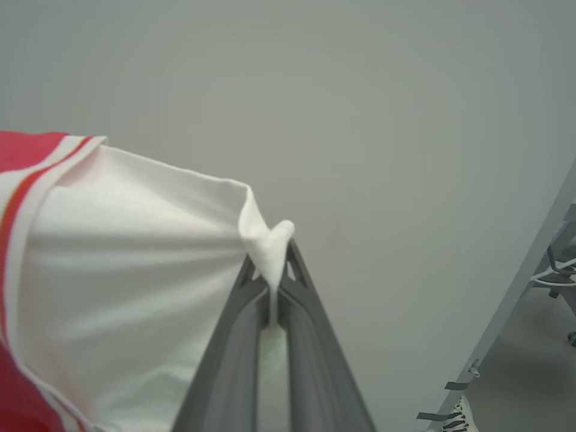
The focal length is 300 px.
**Question:** the depth at pixel (393, 266)? Tell me briefly.
**Answer:** Around 46.6 cm.

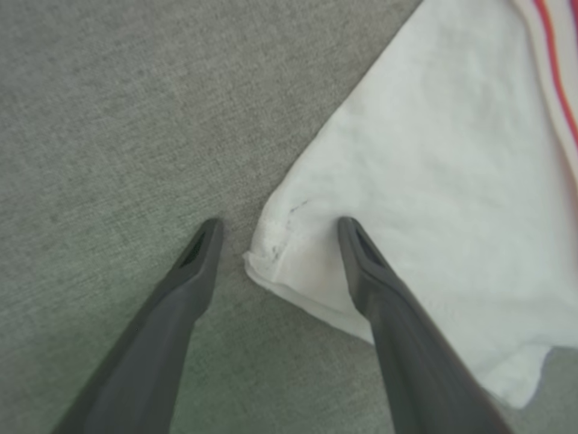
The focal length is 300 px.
**Question:** the depth at pixel (114, 245)? Tell me briefly.
**Answer:** Around 8.5 cm.

